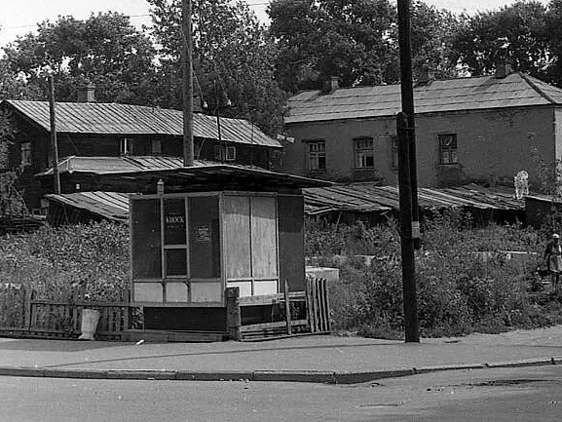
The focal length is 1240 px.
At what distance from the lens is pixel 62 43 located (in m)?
77.8

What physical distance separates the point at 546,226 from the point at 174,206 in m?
16.2

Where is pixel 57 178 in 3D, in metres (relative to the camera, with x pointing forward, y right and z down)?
(54.20, -9.66, -1.40)

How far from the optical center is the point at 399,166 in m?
20.8

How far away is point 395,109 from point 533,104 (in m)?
7.17

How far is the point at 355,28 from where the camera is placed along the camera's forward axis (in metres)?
76.6

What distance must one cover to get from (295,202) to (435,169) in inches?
1515

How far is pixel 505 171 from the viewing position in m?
58.3

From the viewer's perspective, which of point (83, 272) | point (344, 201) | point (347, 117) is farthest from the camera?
point (347, 117)

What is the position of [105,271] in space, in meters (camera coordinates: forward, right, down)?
(26.41, -3.70, 1.27)

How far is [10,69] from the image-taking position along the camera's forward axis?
78570 mm

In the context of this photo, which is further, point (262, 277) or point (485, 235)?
point (485, 235)

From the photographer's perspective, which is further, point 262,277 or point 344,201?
point 344,201

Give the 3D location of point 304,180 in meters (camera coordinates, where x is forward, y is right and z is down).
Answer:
(22.09, 0.42, -0.54)

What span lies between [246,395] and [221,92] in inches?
1949

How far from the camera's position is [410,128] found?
20561 mm

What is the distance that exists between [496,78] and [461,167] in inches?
225

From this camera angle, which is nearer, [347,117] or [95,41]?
[347,117]

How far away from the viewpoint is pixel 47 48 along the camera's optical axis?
79.0m

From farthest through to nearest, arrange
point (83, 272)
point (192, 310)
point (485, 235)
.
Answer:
1. point (485, 235)
2. point (83, 272)
3. point (192, 310)

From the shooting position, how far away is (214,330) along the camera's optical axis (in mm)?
21286

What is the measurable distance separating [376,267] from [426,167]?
37032mm

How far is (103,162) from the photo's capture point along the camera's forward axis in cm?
6044
